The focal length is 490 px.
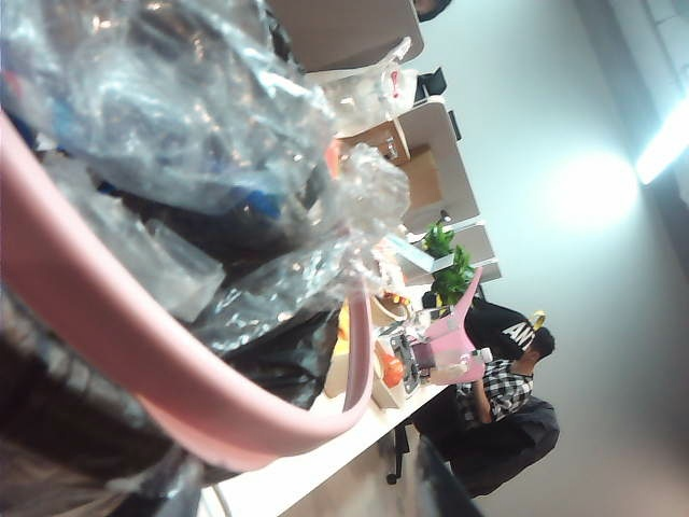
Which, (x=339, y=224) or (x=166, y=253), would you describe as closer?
(x=166, y=253)

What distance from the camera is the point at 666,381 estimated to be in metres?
4.39

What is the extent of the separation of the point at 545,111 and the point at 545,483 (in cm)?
348.2

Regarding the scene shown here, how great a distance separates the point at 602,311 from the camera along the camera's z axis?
452.4 cm

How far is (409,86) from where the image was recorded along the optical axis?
0.94 metres

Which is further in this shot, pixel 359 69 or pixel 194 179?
pixel 359 69

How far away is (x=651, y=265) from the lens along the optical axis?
4.48 metres

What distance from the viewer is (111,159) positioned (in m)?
0.13

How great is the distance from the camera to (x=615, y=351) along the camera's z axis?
4.48 metres

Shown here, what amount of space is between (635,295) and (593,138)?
1.51m

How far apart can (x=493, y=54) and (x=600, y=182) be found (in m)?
1.62

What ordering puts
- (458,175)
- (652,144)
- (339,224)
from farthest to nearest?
(652,144)
(458,175)
(339,224)

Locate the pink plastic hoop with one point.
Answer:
[160,377]

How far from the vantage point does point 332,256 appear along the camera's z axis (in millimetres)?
187

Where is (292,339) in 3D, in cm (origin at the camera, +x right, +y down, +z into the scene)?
(-2.7, 3.5, 21.1)

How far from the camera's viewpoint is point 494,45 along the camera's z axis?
486.9 centimetres

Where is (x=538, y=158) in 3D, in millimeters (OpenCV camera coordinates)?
(1777, -970, 4710)
